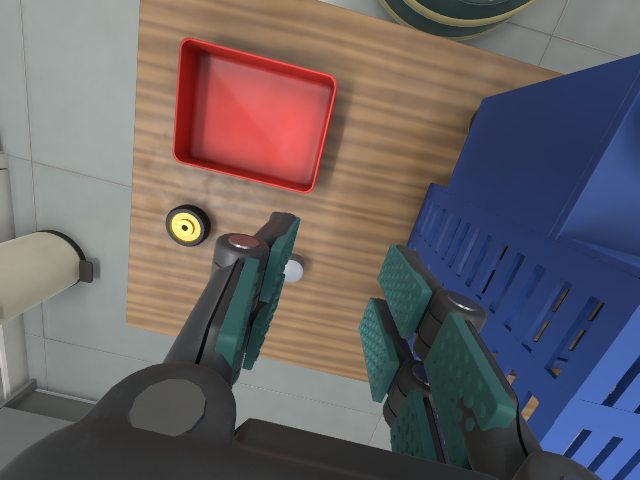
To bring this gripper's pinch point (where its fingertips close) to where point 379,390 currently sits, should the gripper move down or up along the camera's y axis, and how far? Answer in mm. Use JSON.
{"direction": "down", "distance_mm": 32}

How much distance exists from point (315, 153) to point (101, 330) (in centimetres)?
143.3

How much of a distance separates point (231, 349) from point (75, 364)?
1.820 m

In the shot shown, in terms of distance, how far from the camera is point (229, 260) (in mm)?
80

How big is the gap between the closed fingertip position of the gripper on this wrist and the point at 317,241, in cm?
28.5

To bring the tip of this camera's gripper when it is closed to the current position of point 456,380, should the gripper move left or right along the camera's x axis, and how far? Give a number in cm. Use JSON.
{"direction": "right", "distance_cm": 2.8}

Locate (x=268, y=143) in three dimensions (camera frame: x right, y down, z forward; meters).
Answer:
(-0.066, -0.123, 0.367)

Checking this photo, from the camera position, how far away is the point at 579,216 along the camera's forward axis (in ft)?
0.529

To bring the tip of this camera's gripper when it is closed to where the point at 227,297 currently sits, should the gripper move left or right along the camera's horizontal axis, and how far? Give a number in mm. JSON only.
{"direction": "left", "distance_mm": 24}

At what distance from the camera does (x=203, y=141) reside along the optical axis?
14.53 inches

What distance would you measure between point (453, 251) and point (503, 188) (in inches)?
2.91

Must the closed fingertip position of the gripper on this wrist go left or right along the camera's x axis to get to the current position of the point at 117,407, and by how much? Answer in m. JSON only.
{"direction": "left", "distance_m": 0.028}

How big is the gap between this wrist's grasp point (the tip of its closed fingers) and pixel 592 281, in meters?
0.128

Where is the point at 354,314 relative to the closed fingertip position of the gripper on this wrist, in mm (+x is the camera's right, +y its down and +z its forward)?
(49, 92, 321)

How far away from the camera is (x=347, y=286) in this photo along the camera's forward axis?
433mm

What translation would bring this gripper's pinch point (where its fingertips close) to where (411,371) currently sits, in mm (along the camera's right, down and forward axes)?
(27, 22, -27)

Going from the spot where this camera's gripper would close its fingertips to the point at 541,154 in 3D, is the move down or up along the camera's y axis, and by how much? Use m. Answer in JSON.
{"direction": "up", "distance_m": 0.081}

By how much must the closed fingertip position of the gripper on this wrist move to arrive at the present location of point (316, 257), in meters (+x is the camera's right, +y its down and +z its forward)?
(-0.010, 0.002, 0.293)

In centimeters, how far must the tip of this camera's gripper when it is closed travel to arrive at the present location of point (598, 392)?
13.3

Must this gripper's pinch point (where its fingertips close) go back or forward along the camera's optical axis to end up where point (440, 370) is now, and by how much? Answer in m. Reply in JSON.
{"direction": "back", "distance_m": 0.049}
